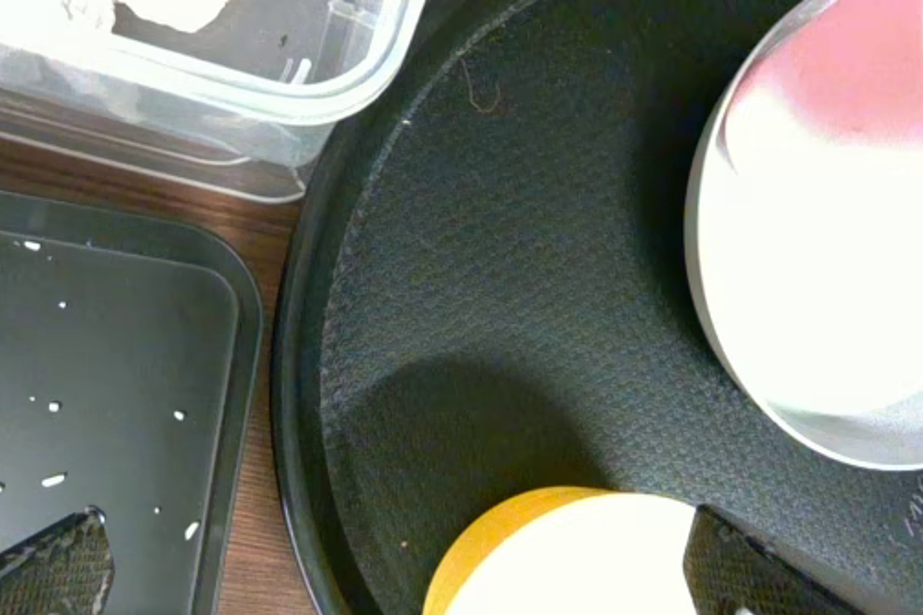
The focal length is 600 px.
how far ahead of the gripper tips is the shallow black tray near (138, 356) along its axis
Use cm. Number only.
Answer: 9.8
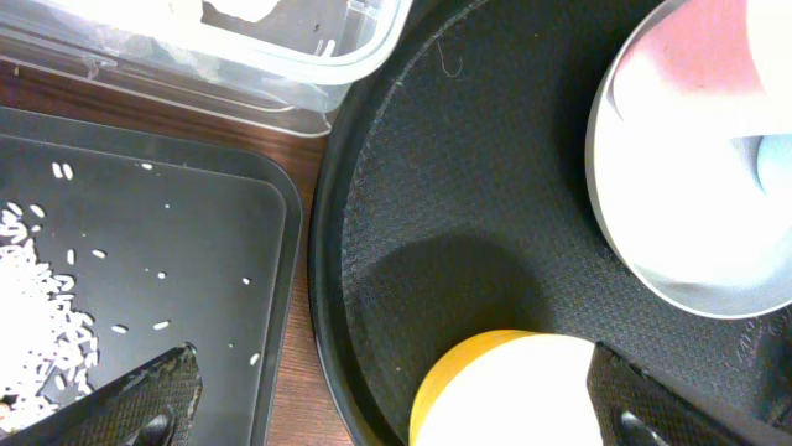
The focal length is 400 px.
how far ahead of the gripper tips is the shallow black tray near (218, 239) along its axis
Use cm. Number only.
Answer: 9.9
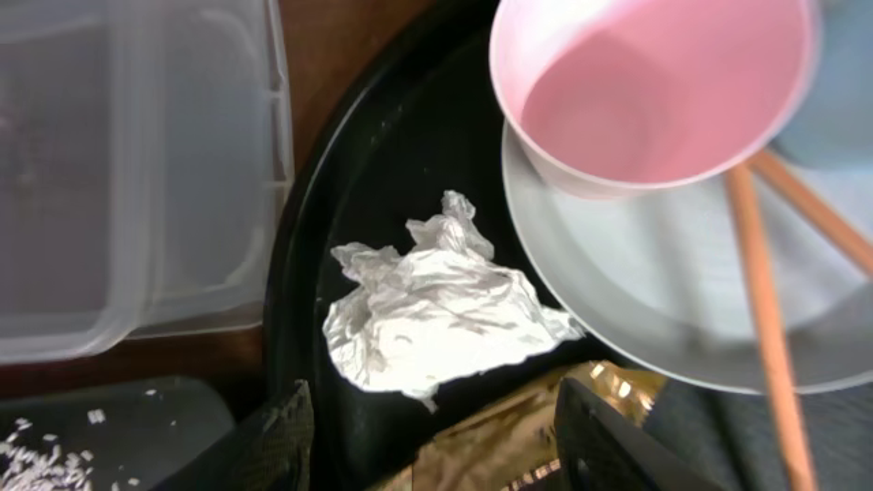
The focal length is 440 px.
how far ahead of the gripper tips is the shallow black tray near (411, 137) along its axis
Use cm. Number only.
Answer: 14.6
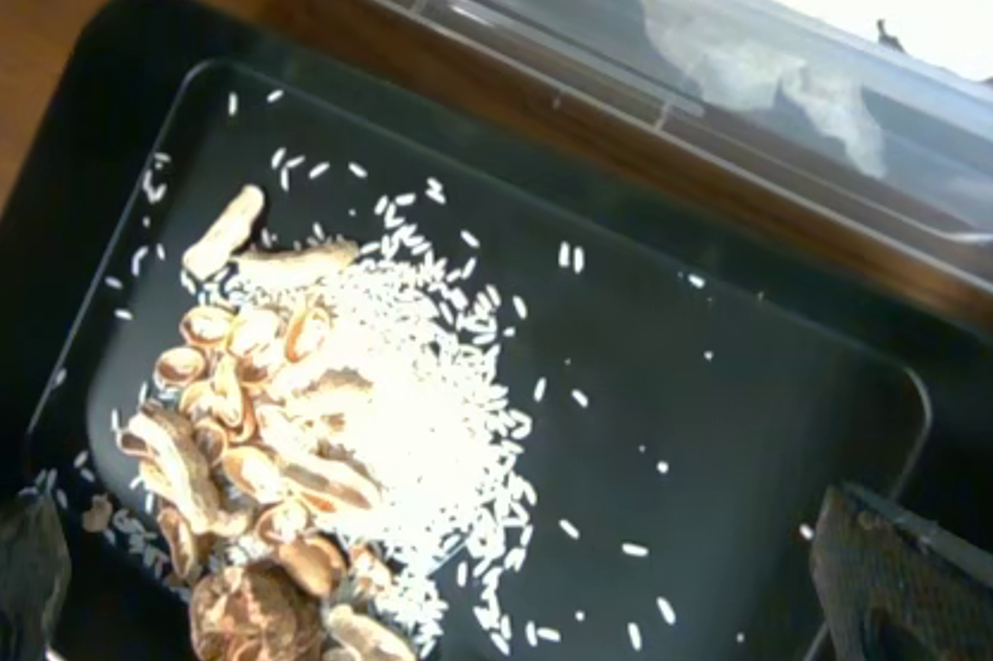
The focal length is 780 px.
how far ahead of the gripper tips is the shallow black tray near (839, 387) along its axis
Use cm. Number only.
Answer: 9.3
